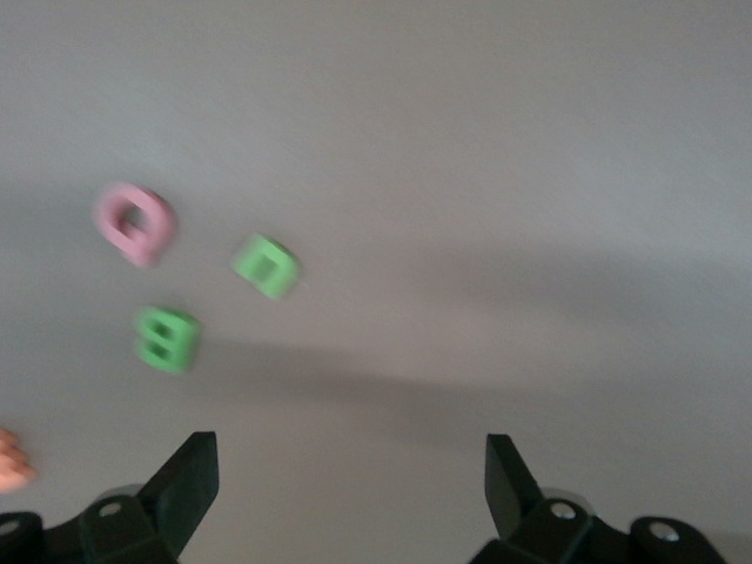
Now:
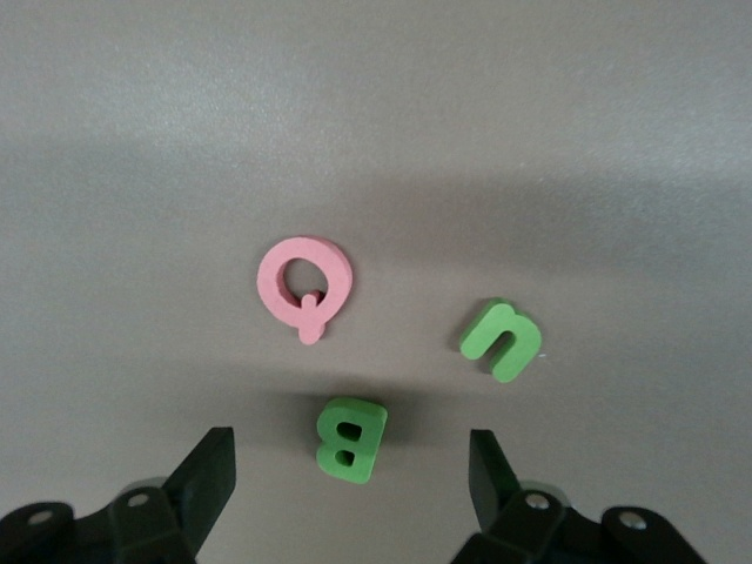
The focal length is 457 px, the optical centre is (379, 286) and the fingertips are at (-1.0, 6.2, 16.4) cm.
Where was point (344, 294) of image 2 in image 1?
[163, 232]
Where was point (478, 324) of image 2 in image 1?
[249, 254]
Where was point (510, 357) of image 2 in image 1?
[275, 280]
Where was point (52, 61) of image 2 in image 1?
out of view
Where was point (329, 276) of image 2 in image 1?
[153, 219]
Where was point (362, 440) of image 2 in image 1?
[175, 340]
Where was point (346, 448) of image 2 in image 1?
[160, 343]
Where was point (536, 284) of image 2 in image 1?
[294, 230]
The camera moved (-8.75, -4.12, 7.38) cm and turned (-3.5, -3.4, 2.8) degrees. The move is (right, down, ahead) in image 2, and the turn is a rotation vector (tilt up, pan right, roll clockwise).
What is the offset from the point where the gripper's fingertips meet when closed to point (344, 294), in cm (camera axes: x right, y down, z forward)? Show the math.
Same point in image 1: (163, 232)
Lens distortion: small
With the camera's turn undone = (163, 232) rotated by (3.5, 3.4, -2.8) degrees = (191, 215)
Disparity in x = 191 - 344 = -153 px
Pixels from centre = 191 - 379 = -188 px
Depth = (focal length × move right - pixels from centre × move ahead) / disparity = (457 × (-8.75) - (-188) × 7.38) / (-153) = (-3998.75 - (-1387.44)) / (-153) = -2611.31 / (-153) = 17.1 cm
Right of the camera = (x - centre x) × depth / focal length = (344 - 379) × 17.1 / 457 = -1.3 cm
Down from the camera = (y - centre y) × depth / focal length = (294 - 286) × 17.1 / 457 = 0.3 cm
Offset = (right, down, depth) - fingertips = (-1.3, 0.3, 17.1) - (-1.0, 6.2, 16.4) = (-0.3, -5.9, 0.7) cm
Would the fingertips close on that exact spot? no
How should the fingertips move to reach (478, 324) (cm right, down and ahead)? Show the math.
Same point in image 1: (249, 254)
Lens distortion: small
With the camera's turn undone = (249, 254) rotated by (3.5, 3.4, -2.8) degrees = (275, 232)
Disparity in x = 275 - 478 = -203 px
Pixels from centre = 275 - 379 = -104 px
Depth = (focal length × move right - pixels from centre × move ahead) / disparity = (457 × (-8.75) - (-104) × 7.38) / (-203) = (-3998.75 - (-767.52)) / (-203) = -3231.23 / (-203) = 15.9 cm
Right of the camera = (x - centre x) × depth / focal length = (478 - 379) × 15.9 / 457 = 3.4 cm
Down from the camera = (y - centre y) × depth / focal length = (324 - 286) × 15.9 / 457 = 1.3 cm
Offset = (right, down, depth) - fingertips = (3.4, 1.3, 15.9) - (-1.0, 6.2, 16.4) = (4.4, -4.9, -0.5) cm
Would the fingertips close on that exact spot? no
